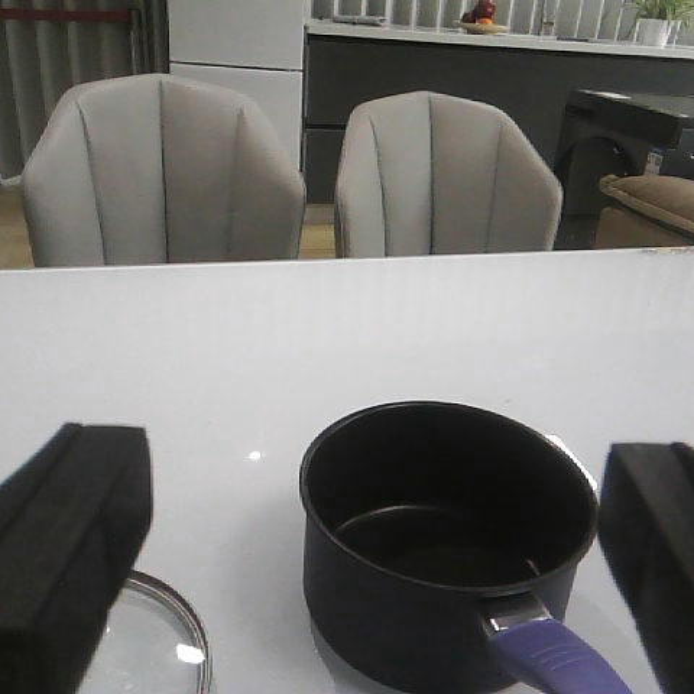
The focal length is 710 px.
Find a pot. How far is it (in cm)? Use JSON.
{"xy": [450, 528], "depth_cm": 48.7}
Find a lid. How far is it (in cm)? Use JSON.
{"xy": [152, 651], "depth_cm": 39.1}
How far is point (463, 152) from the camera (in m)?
1.457
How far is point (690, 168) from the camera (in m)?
2.044
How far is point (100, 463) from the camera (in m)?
0.094
